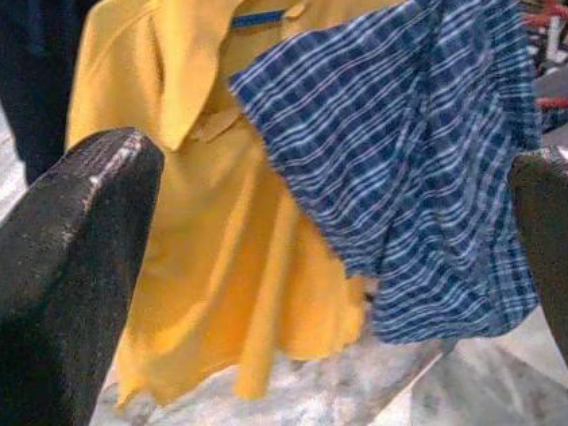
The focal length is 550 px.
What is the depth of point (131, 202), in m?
0.086
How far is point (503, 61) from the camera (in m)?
0.369
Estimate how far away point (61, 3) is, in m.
0.438
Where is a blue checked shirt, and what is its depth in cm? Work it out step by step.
Position in the image: (393, 115)
Edge pixels: (313, 220), (540, 125)
Apparent size = √((540 - 313)² + (220 - 125)²) = 246 px
Physical size ≈ 17.5 cm
Depth = focal length × physical size / apparent size = 550 × 17.5 / 246 = 39.1 cm
